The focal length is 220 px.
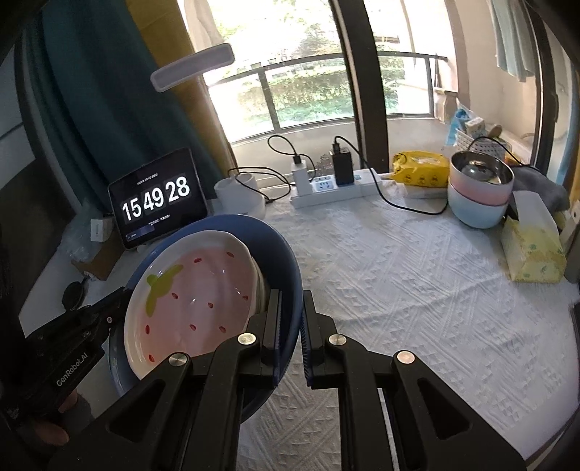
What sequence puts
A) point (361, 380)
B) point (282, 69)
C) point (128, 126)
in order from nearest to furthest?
point (361, 380), point (128, 126), point (282, 69)

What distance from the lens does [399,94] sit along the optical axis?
1.52m

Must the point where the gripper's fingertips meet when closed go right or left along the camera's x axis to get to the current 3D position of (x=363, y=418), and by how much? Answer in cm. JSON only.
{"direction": "right", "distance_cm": 1.9}

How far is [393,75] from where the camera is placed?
141.2 cm

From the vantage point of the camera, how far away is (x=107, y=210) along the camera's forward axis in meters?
0.52

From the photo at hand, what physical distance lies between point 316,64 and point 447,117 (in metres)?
1.24

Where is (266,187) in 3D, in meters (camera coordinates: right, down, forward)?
(-0.049, -0.117, 0.520)

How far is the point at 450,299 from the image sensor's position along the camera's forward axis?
0.21m

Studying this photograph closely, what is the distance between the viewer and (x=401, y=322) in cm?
21.9

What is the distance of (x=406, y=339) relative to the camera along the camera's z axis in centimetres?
20.1

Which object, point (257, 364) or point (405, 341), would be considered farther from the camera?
point (405, 341)

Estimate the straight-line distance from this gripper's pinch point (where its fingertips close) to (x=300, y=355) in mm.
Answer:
135

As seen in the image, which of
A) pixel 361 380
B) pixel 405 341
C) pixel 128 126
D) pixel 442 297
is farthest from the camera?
pixel 128 126

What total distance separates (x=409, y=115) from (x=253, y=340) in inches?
88.18

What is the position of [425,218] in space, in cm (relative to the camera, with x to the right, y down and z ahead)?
(23.7, -3.1, 32.8)

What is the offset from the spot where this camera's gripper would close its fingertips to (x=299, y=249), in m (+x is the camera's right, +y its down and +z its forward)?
(0.019, -0.017, 0.222)

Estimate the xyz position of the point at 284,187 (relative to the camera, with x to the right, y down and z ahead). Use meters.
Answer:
(-0.007, -0.115, 0.507)

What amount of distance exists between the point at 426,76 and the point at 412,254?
83.55 inches

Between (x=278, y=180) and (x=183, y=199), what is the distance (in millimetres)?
227

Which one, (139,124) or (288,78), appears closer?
(139,124)

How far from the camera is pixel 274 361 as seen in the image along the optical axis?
2.79 inches

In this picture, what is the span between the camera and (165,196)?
44.6cm

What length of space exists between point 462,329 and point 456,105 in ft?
6.99

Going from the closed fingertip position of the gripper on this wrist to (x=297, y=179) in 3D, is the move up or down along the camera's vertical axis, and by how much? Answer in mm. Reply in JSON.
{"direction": "up", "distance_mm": 142}

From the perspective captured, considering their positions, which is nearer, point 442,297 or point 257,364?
point 257,364

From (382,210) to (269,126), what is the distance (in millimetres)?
1708

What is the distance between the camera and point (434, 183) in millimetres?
343
